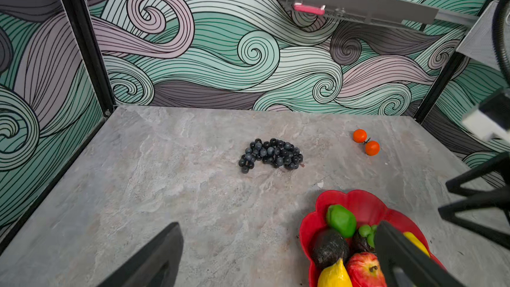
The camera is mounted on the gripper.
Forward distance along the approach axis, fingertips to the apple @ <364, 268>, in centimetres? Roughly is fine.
~11 centimetres
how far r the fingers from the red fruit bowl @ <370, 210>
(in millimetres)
~413 millimetres
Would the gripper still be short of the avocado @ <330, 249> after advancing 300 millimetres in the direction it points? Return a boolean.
False
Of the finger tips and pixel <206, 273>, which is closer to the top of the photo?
The finger tips
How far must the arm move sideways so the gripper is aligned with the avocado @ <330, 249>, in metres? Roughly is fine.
0.09 metres to the right
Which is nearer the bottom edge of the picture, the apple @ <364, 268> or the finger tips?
The apple @ <364, 268>
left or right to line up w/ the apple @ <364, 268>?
Right
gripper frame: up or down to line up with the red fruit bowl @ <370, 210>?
Down
